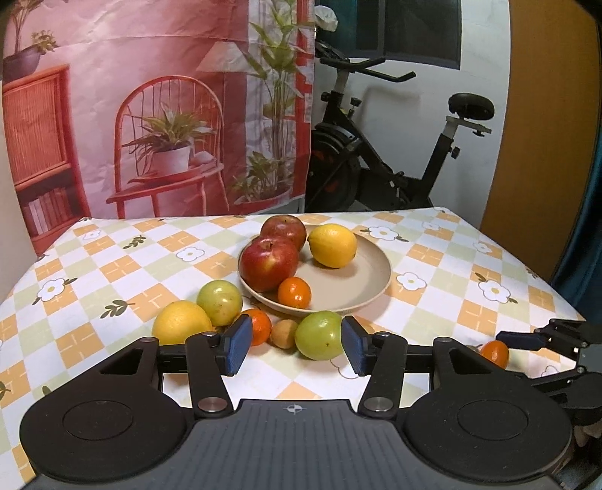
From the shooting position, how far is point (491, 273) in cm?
37.2

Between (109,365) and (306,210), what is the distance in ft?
5.035

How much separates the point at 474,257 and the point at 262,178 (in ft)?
3.093

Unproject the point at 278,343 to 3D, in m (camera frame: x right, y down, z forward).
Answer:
(-0.015, 0.083, 0.254)

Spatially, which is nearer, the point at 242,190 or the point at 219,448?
the point at 219,448

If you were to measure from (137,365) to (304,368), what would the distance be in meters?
0.186

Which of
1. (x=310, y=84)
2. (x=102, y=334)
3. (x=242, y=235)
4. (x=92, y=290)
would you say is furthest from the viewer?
(x=310, y=84)

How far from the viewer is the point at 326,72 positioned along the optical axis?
1.225 m

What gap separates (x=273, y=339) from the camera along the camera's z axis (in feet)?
0.840

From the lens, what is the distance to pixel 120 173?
0.700 metres

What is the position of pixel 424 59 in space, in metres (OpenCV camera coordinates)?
(0.687, -1.041, 1.118)

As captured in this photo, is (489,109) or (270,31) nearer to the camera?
(489,109)

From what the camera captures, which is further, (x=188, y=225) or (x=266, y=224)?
(x=188, y=225)

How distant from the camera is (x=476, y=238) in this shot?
478 millimetres

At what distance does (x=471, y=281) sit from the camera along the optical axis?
1.167 feet

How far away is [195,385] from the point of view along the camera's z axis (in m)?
0.067

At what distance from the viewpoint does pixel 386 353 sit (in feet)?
0.296

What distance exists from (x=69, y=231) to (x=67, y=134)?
30.4 centimetres

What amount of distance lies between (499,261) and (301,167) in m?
1.076

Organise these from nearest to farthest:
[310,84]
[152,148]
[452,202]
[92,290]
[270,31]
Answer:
[92,290]
[152,148]
[270,31]
[310,84]
[452,202]

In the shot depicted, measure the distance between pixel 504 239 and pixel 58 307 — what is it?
42.16 inches

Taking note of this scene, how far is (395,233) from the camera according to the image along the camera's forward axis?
47.8 centimetres

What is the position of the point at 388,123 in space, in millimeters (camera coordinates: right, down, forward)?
(504, -715, 1355)
